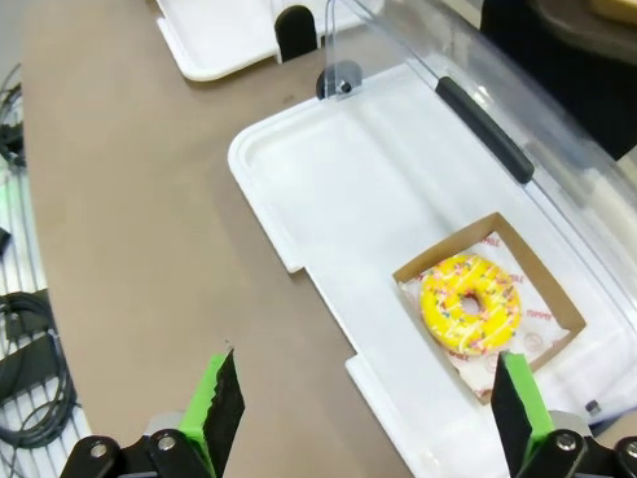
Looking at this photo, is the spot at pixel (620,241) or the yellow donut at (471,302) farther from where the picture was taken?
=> the yellow donut at (471,302)
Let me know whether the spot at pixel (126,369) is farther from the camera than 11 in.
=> yes
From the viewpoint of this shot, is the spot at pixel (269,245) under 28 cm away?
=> no
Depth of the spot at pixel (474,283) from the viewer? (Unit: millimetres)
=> around 400 mm
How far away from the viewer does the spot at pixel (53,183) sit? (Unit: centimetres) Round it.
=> around 54 cm
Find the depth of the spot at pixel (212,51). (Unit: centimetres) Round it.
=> around 61 cm
